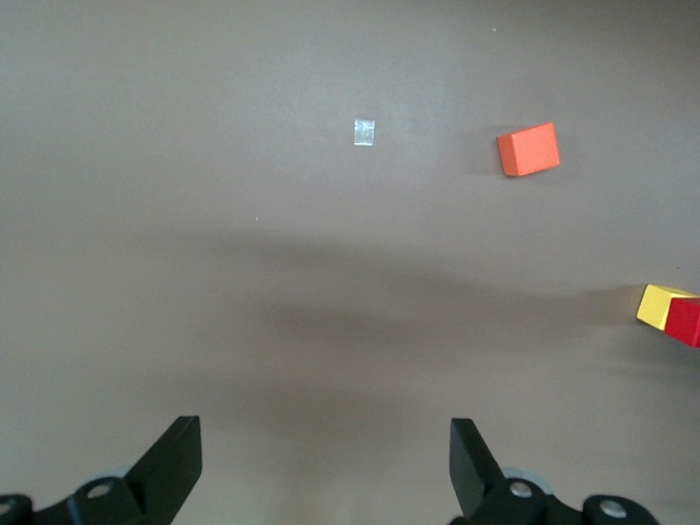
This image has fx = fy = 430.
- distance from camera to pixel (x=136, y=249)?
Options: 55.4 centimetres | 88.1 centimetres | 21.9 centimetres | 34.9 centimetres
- 55.4 centimetres
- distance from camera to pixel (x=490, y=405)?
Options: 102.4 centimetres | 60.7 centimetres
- 60.7 centimetres
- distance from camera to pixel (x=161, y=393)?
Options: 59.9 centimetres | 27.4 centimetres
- 59.9 centimetres
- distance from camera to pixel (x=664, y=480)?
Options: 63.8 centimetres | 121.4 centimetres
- 63.8 centimetres
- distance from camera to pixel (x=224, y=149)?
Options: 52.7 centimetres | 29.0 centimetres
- 52.7 centimetres
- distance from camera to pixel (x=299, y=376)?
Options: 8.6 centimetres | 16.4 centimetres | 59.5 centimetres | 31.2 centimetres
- 59.5 centimetres
